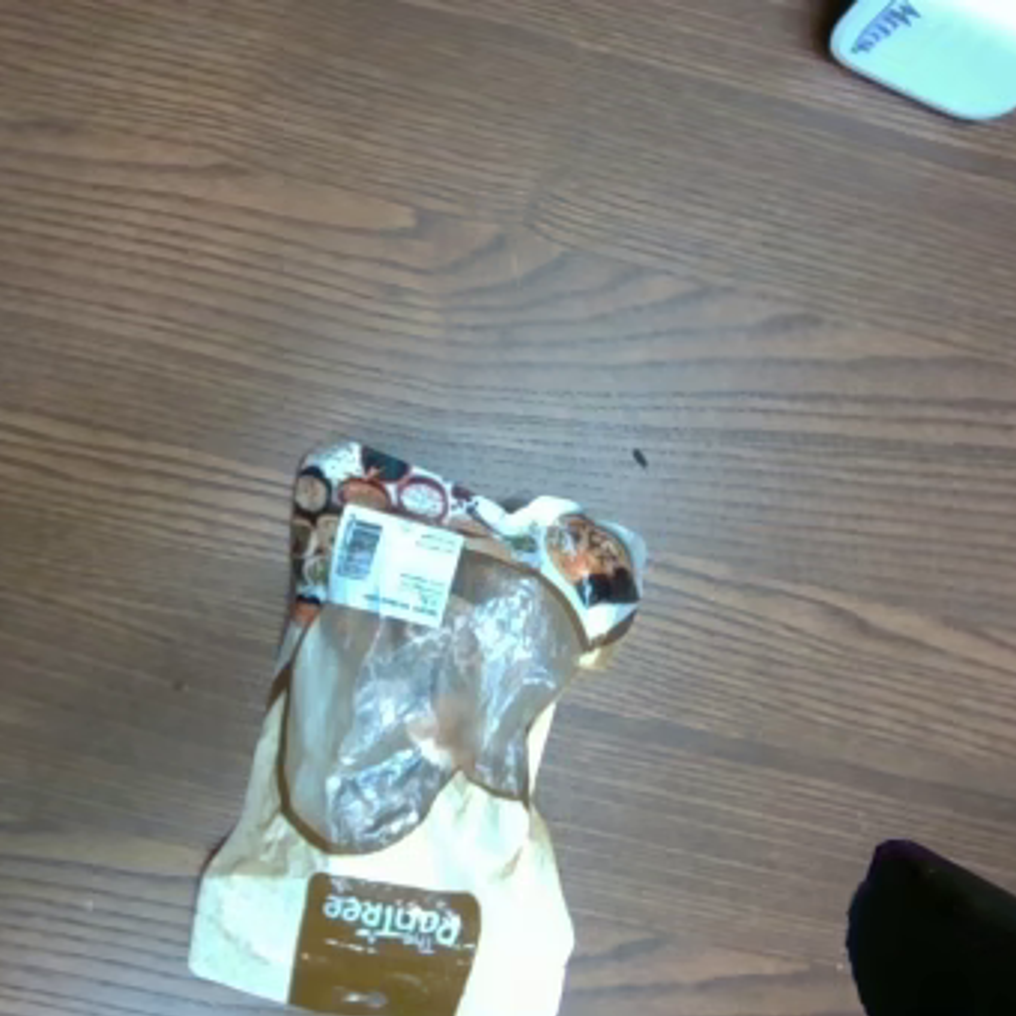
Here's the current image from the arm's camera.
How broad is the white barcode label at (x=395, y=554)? 46 mm
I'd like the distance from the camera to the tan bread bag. 374 mm
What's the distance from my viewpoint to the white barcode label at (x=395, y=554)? 379 mm
